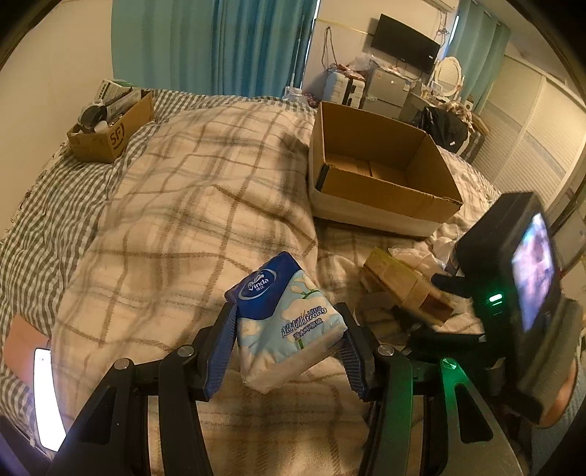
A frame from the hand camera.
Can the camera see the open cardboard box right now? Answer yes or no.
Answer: yes
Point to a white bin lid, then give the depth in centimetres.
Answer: not in this picture
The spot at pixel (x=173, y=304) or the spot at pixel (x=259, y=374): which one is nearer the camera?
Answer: the spot at pixel (x=259, y=374)
